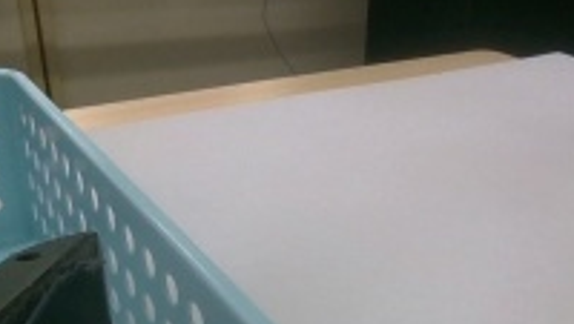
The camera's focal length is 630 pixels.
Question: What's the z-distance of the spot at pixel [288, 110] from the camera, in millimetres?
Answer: 506 millimetres, roughly.

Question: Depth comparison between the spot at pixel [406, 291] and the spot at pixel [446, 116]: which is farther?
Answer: It's the spot at pixel [446, 116].

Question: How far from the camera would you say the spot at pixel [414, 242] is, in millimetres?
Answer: About 330 millimetres from the camera.

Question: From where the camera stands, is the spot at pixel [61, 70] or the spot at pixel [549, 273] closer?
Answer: I'd say the spot at pixel [549, 273].

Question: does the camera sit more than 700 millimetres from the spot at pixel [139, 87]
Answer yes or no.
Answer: yes

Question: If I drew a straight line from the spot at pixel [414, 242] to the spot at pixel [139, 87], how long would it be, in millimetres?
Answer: About 1403 millimetres apart.

